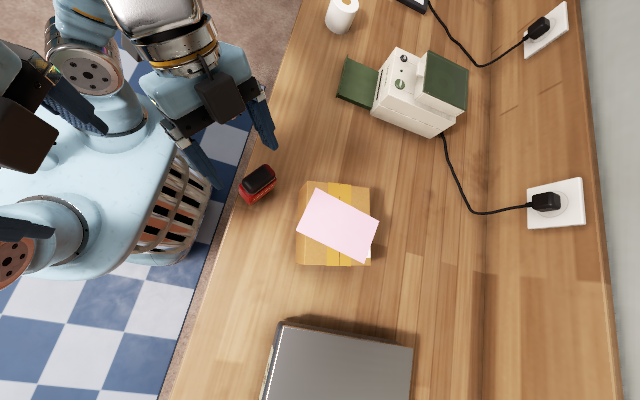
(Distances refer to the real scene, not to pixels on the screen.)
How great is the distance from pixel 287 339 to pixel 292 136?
34.4cm

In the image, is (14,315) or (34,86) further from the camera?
(14,315)

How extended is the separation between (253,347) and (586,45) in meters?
0.839

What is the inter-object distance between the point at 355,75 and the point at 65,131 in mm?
722

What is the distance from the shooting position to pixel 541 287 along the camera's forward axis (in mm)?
423

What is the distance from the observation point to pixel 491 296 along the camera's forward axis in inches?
19.72

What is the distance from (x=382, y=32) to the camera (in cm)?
59.6

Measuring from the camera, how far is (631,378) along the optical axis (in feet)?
1.043

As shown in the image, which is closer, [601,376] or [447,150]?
[601,376]

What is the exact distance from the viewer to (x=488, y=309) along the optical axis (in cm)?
49.9

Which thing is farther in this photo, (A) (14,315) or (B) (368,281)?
(A) (14,315)

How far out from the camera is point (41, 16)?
3.651 ft

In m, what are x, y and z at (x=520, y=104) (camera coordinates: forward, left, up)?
(0.564, -0.467, 0.222)

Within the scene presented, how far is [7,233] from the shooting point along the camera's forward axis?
0.569 feet

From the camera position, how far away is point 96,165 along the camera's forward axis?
60.8cm

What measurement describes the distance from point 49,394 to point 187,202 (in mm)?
824

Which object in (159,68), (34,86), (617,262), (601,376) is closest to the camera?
(34,86)

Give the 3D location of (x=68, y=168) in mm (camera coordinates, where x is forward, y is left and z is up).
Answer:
(590, 612, 77)

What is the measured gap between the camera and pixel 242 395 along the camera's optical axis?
35.8cm

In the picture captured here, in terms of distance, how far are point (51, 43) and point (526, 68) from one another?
0.982m

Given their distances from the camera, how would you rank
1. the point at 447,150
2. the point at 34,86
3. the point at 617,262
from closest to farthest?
1. the point at 34,86
2. the point at 617,262
3. the point at 447,150

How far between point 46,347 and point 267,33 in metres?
1.763

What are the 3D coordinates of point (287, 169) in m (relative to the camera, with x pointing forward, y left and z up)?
(0.451, 0.061, 0.057)
